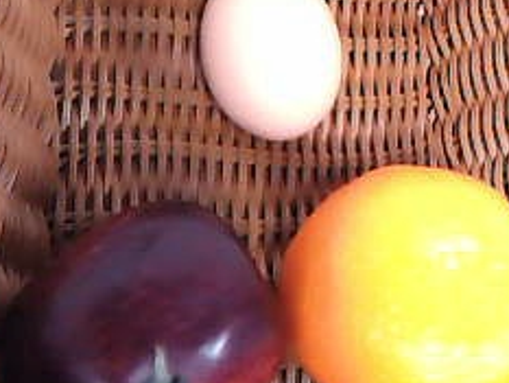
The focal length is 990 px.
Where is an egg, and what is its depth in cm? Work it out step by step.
Pixel: (271, 42)
Opposite edges: (202, 51), (341, 51)
Size in pixels = 341 - 202 = 139 px
Actual size ~ 4.3 cm
Depth = focal length * actual size / size in pixels = 990 * 4.3 / 139 = 30.6 cm
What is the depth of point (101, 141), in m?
0.31
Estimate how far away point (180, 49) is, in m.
0.33
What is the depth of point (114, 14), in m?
0.32
